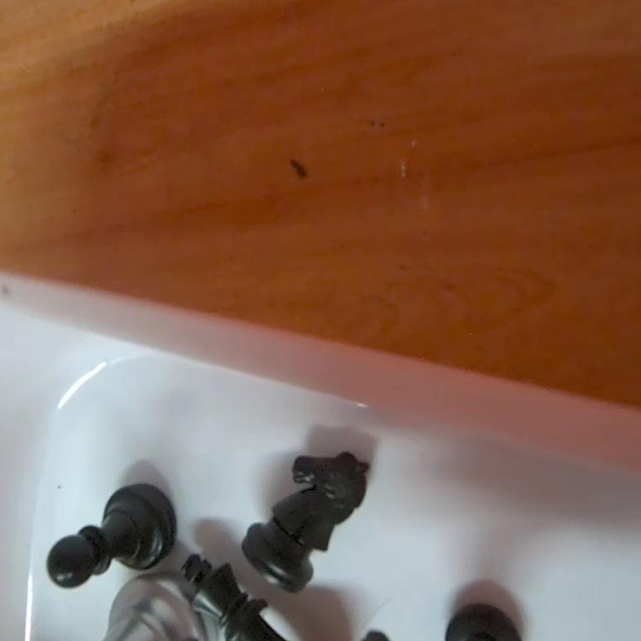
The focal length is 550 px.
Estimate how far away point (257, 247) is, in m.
0.139
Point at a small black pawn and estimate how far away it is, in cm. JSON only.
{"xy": [135, 537], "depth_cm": 14.1}
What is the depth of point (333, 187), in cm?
13.1
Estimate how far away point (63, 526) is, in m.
0.166
